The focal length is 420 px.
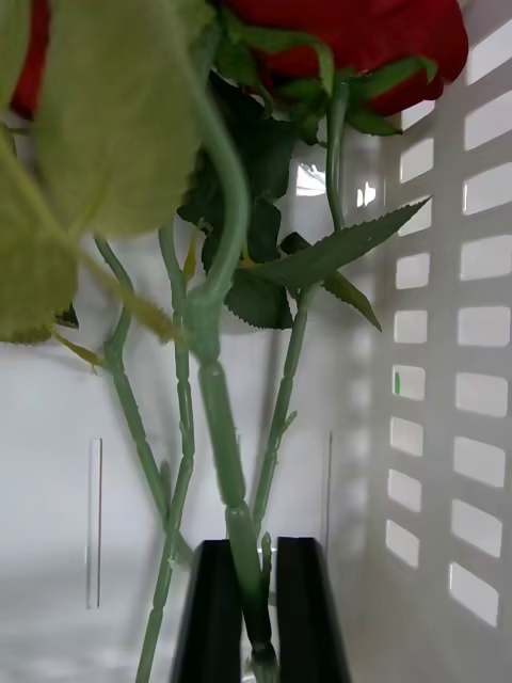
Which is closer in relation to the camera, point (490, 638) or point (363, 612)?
point (490, 638)

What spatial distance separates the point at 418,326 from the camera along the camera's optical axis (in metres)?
0.18

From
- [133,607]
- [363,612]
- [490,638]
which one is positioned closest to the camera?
[490,638]

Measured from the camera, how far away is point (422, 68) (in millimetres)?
156

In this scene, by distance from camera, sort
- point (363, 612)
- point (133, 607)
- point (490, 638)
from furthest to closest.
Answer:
point (363, 612) > point (133, 607) > point (490, 638)

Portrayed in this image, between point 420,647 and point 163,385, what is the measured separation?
15.6cm

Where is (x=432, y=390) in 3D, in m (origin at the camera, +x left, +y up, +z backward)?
(-0.076, -0.020, -0.175)

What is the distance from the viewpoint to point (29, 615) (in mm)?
171

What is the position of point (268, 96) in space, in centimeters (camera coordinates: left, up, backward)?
(-0.7, 10.1, -17.0)

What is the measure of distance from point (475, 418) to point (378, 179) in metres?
0.12

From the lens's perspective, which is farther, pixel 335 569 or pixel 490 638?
pixel 335 569

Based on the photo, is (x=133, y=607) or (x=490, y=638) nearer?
(x=490, y=638)

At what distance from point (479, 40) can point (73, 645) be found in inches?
11.48

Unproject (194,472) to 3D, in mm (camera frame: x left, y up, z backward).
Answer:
(25, -58, -186)

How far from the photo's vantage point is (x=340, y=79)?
0.16 meters

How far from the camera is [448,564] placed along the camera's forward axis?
16.5 centimetres

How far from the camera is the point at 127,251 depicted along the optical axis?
0.585ft

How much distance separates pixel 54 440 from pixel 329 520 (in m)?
0.13

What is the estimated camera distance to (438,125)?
0.17 m

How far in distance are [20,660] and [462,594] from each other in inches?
7.03

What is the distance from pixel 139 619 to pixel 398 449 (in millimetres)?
138

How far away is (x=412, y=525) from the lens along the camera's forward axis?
0.605 feet

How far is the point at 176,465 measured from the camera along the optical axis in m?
0.18
